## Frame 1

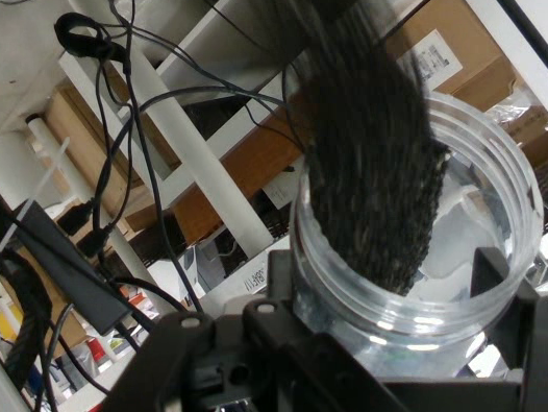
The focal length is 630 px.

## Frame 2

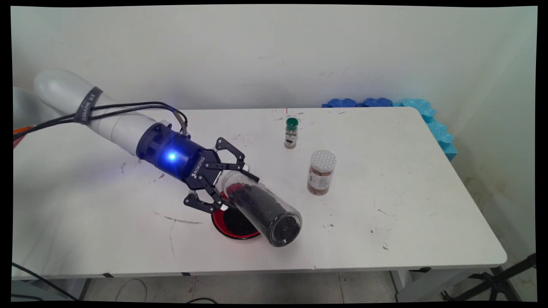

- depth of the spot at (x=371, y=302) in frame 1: 0.15 m
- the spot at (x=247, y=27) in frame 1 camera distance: 1.38 m
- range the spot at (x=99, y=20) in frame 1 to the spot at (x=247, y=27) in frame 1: 0.67 m
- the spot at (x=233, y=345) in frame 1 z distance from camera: 0.14 m
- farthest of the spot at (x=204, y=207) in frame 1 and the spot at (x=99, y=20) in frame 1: the spot at (x=204, y=207) in frame 1
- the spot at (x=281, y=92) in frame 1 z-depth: 1.23 m
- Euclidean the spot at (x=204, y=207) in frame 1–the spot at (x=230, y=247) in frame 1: 0.14 m
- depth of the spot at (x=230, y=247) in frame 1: 1.48 m
